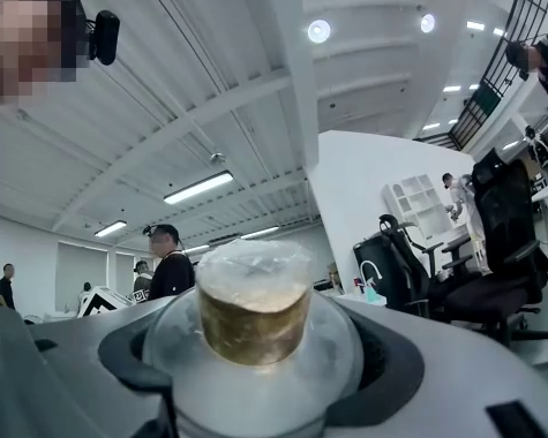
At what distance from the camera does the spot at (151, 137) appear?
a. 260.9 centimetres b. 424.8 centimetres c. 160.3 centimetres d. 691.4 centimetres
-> c
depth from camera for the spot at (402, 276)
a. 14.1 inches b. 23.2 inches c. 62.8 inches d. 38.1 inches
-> c
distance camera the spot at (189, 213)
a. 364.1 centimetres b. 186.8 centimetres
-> a
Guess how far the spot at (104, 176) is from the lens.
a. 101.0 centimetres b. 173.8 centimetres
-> b
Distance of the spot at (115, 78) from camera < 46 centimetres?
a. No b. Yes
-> a
